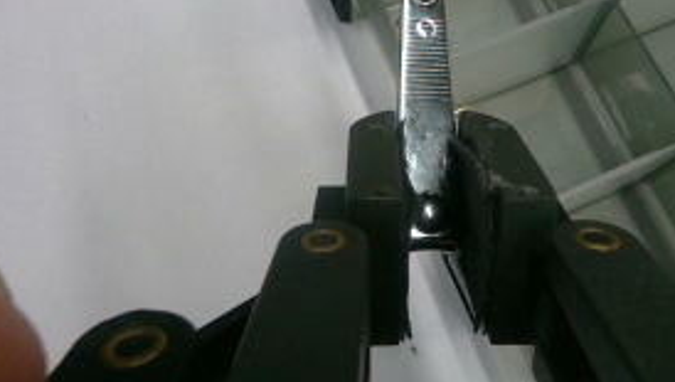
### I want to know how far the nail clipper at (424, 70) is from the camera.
11.1 cm

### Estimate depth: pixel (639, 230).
16.9 cm

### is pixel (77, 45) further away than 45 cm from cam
No

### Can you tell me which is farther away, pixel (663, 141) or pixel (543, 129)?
Pixel (543, 129)

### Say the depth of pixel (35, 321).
19.0 cm

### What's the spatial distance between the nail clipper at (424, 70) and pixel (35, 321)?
15.8 cm

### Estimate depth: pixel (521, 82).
18.3 cm

